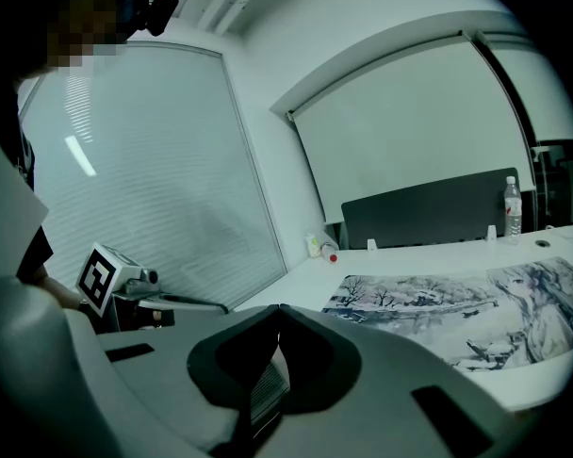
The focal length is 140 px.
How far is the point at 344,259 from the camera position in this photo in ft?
2.10

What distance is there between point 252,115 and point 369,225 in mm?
868

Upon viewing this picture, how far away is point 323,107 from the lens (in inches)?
28.39

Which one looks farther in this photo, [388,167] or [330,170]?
[330,170]

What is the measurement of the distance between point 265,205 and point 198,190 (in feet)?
1.05

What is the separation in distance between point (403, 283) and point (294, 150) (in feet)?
3.09

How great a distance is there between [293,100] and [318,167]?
1.609ft

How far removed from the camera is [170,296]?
15.4 cm

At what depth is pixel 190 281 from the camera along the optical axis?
16.90 inches

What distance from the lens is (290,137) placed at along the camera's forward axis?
2.967 feet

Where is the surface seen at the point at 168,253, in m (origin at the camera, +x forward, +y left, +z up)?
(0.392, 0.400, -0.084)

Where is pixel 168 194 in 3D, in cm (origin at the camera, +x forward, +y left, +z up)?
(41.2, 42.1, 12.6)

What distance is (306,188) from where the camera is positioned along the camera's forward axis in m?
0.94

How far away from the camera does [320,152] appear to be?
833 millimetres

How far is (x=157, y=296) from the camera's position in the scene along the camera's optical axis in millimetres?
133

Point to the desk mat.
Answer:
(469, 314)

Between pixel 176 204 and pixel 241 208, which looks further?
pixel 241 208

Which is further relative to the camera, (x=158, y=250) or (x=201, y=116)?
(x=201, y=116)
